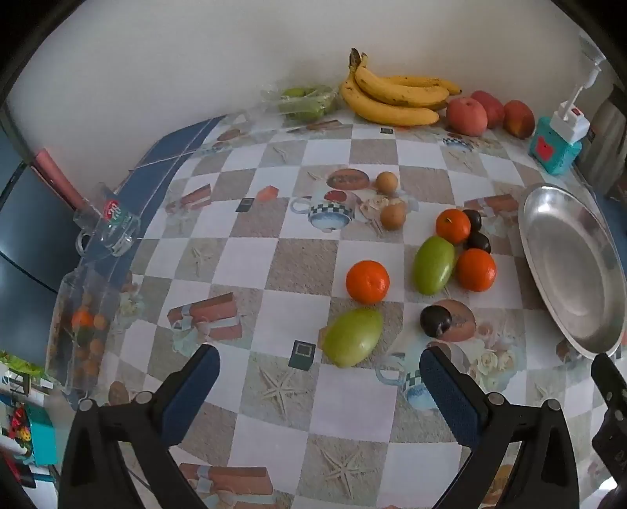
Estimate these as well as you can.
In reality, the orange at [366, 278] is 4 cm wide.
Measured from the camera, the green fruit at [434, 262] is 18 cm away.
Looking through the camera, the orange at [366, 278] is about 19 cm away.
